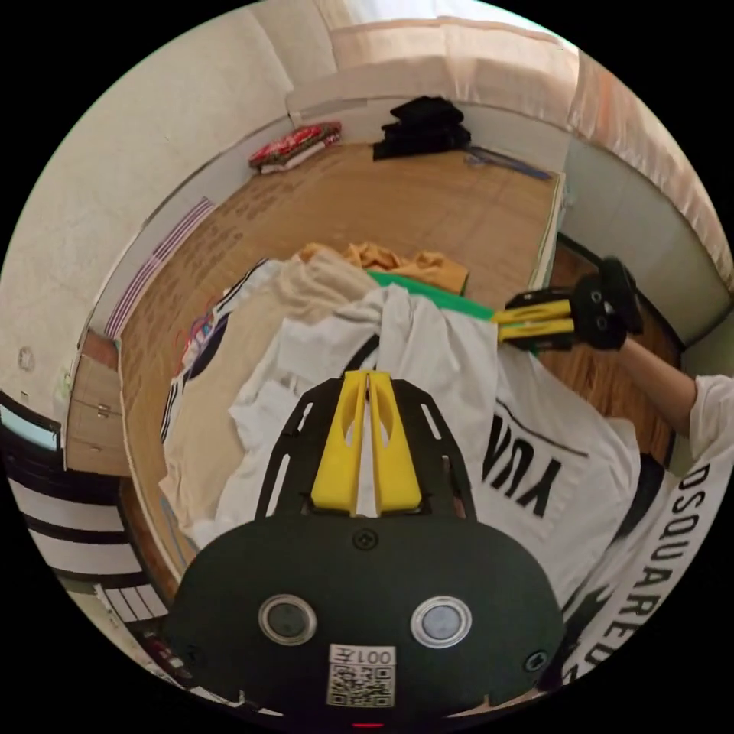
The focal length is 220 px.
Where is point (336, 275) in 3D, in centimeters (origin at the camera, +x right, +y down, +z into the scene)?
(-5.9, -16.3, 33.8)

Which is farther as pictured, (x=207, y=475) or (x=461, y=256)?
(x=461, y=256)

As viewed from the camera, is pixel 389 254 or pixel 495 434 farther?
pixel 389 254

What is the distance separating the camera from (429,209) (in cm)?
47.7

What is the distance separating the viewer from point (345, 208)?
562mm

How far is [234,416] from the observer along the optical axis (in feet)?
0.97

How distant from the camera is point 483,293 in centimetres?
36.0

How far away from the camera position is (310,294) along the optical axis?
0.33 m

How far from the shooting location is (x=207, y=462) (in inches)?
11.62

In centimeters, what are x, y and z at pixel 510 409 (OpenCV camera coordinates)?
(18.0, 4.8, 24.3)

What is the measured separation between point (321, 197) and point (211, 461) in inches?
34.39

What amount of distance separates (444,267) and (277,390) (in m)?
0.36

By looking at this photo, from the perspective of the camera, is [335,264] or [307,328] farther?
[335,264]

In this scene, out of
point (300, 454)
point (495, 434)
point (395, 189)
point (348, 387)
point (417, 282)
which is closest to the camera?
point (300, 454)

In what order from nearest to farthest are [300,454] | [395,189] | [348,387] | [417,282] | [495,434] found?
1. [300,454]
2. [348,387]
3. [495,434]
4. [417,282]
5. [395,189]

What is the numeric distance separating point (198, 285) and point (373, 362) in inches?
33.14

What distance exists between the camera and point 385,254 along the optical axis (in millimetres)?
388

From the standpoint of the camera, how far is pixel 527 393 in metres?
0.25

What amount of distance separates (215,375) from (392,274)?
38.4 centimetres

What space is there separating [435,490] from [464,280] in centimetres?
38.0

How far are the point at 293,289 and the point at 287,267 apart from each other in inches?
2.44

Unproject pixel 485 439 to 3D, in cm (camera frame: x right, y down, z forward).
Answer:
(13.4, 7.8, 22.6)

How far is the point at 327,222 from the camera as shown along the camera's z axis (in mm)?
554
